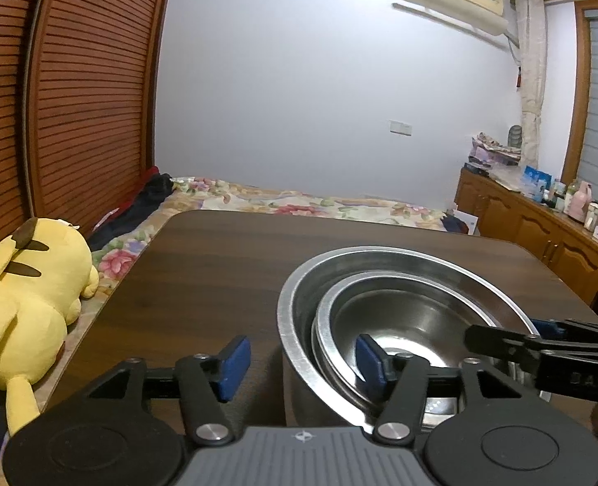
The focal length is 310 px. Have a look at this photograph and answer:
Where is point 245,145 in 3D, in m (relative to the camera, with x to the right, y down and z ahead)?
(-0.382, -0.705, 2.104)

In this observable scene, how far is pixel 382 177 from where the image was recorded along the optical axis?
2.228 meters

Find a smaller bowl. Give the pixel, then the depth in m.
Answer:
(401,319), 0.210 m

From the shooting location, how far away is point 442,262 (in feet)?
0.716

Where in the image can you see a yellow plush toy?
(22, 297)

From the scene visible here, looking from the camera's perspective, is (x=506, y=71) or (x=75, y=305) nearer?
(x=75, y=305)

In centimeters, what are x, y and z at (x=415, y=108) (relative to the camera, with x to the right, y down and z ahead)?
(85.2, -101.8, 200.9)

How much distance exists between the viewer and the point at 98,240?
0.744 m

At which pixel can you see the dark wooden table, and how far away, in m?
(219, 273), 0.324 m

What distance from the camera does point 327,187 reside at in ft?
7.388

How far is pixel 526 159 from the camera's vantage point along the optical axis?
1.709 m

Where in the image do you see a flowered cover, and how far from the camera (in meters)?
[302, 199], 1.476 meters

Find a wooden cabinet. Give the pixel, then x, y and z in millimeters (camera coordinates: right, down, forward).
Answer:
(547, 241), at (1305, -41, 1231)

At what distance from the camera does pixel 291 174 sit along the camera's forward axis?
2203 millimetres

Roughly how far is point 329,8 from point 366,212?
1.555 m

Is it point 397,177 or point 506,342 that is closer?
point 506,342

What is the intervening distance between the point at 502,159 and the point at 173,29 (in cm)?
259.2

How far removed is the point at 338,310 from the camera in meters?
0.190

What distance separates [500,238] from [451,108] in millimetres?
1068

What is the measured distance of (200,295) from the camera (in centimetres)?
28.2

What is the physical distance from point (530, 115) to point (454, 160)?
758mm
